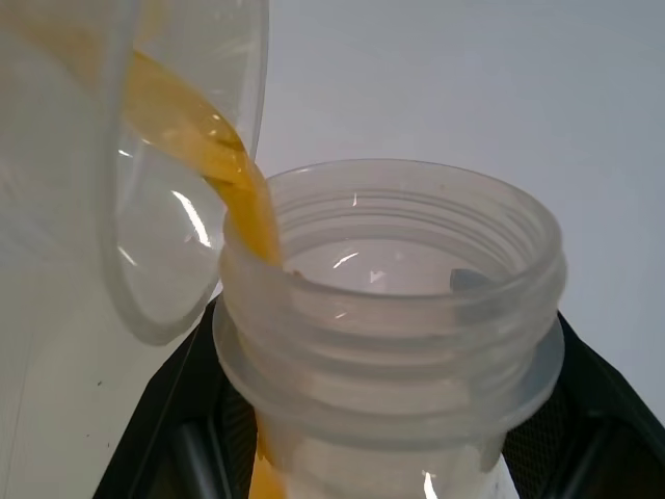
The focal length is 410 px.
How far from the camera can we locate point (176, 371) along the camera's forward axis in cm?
6.6

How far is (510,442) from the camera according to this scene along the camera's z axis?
77 millimetres

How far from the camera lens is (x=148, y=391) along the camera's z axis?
65 millimetres

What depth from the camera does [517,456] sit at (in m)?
0.07

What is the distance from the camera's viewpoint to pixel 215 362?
0.218ft
